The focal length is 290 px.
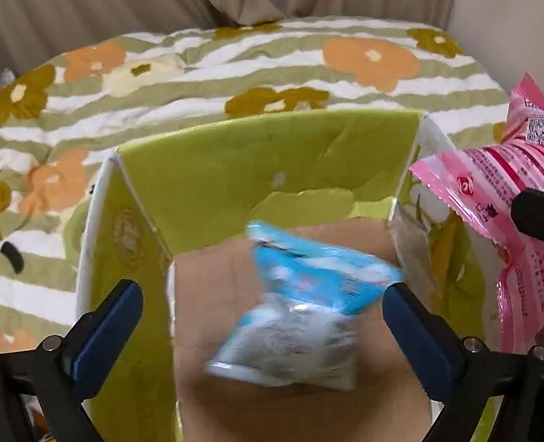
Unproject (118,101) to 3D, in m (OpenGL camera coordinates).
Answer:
(-0.429, 0.329, -0.667)

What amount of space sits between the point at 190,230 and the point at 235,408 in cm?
16.7

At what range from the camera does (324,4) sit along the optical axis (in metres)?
0.960

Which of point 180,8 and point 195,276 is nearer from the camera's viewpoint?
point 195,276

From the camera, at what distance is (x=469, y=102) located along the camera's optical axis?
0.637 metres

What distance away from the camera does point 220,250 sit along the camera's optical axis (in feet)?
0.903

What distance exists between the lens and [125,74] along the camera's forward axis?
2.335ft

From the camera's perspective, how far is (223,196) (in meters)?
0.241

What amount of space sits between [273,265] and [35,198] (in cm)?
73.9

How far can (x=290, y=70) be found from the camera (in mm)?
703

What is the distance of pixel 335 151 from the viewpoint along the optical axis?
22.6cm

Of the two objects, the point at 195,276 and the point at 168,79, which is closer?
the point at 195,276

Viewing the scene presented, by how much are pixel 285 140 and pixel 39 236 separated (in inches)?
25.53

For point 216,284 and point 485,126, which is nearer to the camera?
point 216,284

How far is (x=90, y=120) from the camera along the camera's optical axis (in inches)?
26.32

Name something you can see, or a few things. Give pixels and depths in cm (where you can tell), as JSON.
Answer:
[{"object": "open cardboard box", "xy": [264, 151], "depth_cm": 21.6}, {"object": "pink packet", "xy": [538, 170]}]

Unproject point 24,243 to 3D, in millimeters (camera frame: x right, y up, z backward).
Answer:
(-596, -67, -496)

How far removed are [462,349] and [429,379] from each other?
0.046 feet
